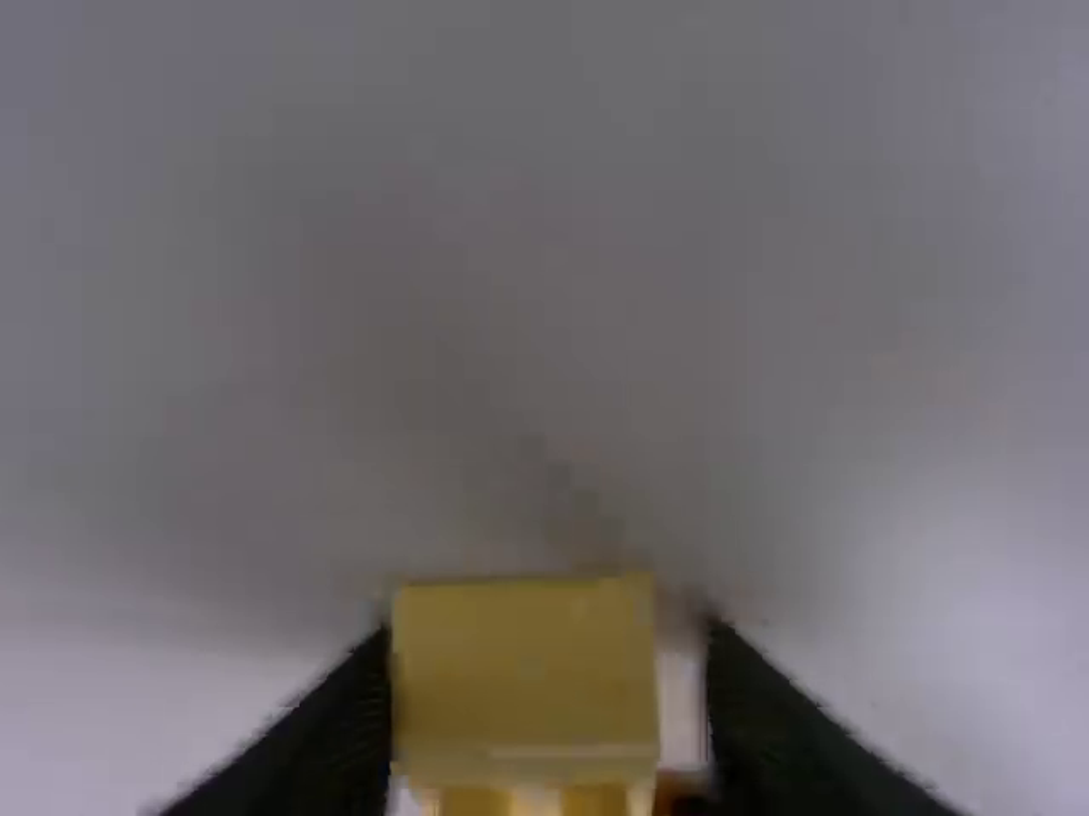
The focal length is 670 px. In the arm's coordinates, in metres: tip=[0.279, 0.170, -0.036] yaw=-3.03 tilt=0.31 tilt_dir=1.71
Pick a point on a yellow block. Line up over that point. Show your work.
Yellow block: pixel (526, 674)
Where the gripper would land: (551, 660)
Error right in the image ~ -0.003 m
Error up in the image ~ 0.011 m (measured in the arm's xy plane; from this camera angle, the point appears below the landing spot)
Image right, in the arm's axes = (cos(yaw), sin(yaw)) = (cos(-3.03), sin(-3.03)) = (-0.994, -0.111)
Image up, in the arm's axes = (-sin(yaw), cos(yaw)) = (0.111, -0.994)
Move = error right * image right + error up * image up = -0.003 * (-0.994, -0.111) + 0.011 * (0.111, -0.994) = (0.004, -0.011) m
New position = tip + move = (0.279, 0.170) + (0.004, -0.011) = (0.283, 0.159) m
Length of the move = sqrt(0.004**2 + (-0.011)**2) = 0.012 m
Lined up to begin with (within 0.02 m)? 0.012 < 0.02, so yes
